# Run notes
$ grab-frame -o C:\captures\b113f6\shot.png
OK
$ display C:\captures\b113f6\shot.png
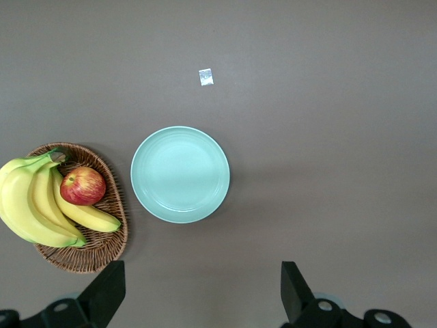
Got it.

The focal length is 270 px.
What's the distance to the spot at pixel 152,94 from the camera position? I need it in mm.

523 millimeters

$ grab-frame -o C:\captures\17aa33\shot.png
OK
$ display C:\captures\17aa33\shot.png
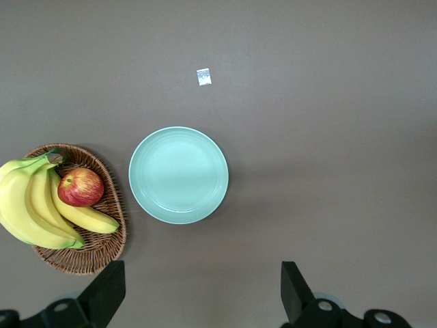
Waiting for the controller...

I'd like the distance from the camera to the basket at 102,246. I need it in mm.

566 millimeters

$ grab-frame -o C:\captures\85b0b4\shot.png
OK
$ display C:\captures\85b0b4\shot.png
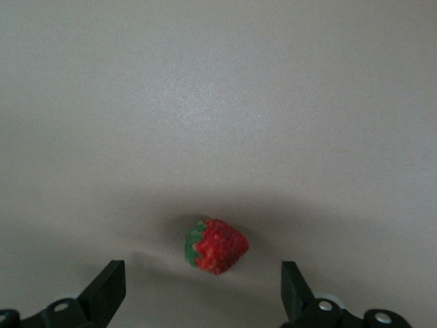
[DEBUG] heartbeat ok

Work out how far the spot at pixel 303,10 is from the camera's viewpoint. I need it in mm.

165 millimeters

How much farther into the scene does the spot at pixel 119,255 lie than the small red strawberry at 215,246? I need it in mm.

28 millimeters

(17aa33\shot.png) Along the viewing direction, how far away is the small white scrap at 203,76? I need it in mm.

512 millimeters

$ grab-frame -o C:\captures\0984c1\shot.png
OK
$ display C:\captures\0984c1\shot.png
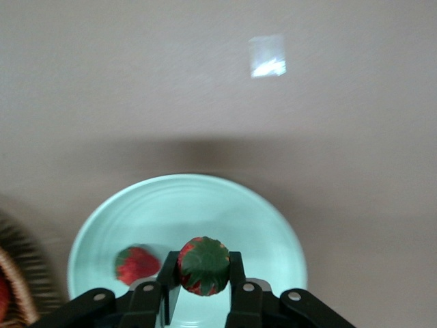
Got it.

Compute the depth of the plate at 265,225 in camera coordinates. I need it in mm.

227 millimeters

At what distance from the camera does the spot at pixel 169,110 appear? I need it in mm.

217 millimeters

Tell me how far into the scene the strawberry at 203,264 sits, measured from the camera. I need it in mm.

137 millimeters

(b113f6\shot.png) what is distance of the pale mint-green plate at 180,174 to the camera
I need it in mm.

546 millimeters

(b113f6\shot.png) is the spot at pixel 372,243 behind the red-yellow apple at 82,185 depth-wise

yep

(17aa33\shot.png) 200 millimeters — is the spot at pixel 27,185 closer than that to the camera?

nope

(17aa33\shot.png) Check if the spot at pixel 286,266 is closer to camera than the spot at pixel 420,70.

yep

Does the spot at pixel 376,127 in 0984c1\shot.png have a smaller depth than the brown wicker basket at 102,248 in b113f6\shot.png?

yep

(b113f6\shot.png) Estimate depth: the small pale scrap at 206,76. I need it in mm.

516 millimeters

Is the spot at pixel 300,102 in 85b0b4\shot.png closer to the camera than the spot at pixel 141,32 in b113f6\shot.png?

yep

